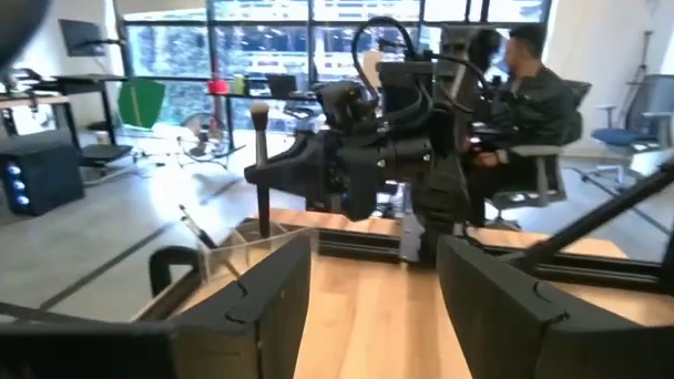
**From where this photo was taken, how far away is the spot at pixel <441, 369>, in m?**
0.407

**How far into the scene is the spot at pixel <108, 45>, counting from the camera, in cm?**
369.4

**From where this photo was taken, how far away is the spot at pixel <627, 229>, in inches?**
102.9

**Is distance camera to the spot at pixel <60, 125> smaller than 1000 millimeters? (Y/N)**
N

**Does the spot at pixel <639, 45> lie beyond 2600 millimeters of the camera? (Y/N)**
Y

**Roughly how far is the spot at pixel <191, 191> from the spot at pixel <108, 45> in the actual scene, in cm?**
180.6

